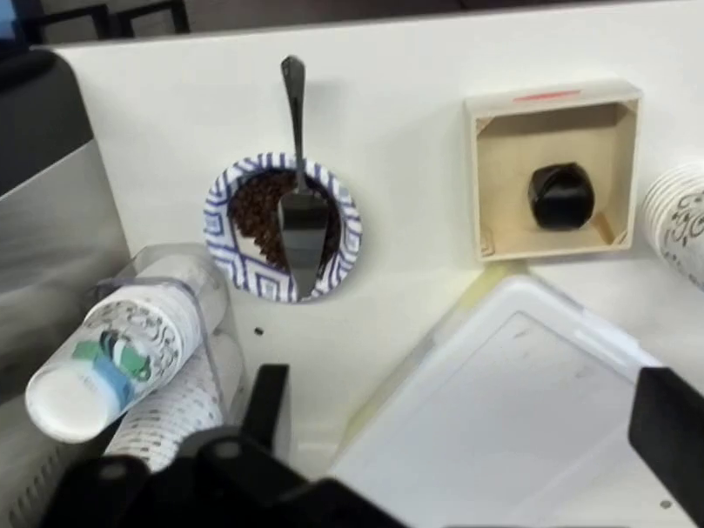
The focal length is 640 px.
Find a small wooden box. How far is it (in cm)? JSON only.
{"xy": [504, 172], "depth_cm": 61.0}
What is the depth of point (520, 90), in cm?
59.0
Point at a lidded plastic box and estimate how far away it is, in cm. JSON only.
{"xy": [492, 401], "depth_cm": 60.2}
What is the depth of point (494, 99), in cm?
58.6
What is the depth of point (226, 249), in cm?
68.0
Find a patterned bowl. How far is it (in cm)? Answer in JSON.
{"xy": [251, 271], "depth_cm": 69.0}
